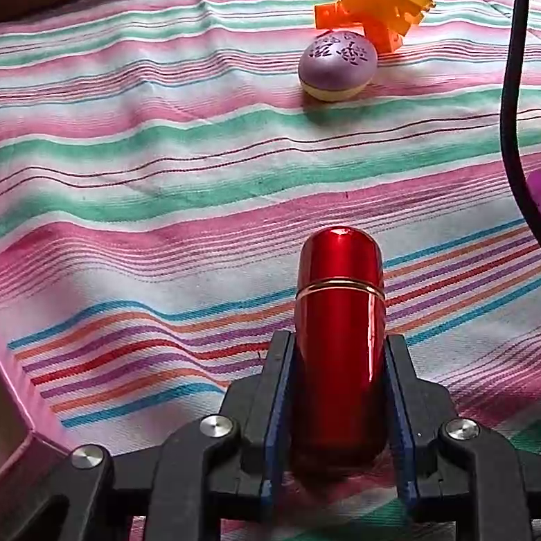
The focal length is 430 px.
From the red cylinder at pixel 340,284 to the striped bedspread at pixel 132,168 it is 11.2 centimetres.
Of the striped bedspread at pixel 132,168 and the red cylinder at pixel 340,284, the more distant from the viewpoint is the striped bedspread.
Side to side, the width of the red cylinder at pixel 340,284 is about 2.2 centimetres.
